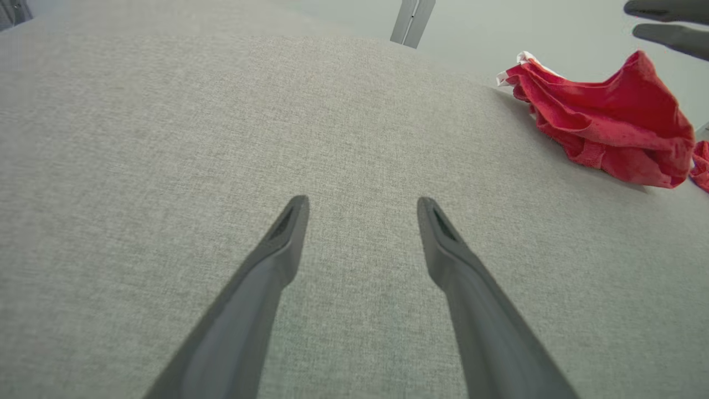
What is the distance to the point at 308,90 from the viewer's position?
0.23 metres

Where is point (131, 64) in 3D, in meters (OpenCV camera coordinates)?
(-0.174, -0.098, 0.204)

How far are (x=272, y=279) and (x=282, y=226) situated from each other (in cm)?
2.0

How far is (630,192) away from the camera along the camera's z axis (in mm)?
269

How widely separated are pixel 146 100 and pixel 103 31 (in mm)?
127

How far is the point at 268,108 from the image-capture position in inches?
8.07

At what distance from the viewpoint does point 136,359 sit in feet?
0.35

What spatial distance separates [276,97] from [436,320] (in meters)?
0.19

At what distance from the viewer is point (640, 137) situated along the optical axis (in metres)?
0.23

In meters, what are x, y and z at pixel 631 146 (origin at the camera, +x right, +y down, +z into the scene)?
(0.256, -0.040, 0.239)

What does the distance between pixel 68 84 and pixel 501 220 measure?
32.0 centimetres

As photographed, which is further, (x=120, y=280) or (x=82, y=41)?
(x=82, y=41)

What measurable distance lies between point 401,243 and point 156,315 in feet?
0.42

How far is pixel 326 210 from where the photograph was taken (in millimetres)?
163

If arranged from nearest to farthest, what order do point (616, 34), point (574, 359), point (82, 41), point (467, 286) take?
point (467, 286)
point (574, 359)
point (82, 41)
point (616, 34)

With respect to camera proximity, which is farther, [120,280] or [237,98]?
[237,98]

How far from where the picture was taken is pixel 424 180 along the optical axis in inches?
7.82

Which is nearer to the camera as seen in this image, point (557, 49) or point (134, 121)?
point (134, 121)

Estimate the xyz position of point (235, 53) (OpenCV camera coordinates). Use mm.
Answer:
(-109, -126, 247)

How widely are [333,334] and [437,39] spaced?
2.419 ft

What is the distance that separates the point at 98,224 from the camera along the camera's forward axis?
129mm

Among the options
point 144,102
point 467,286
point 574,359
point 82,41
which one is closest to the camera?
point 467,286

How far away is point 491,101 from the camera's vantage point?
12.53 inches
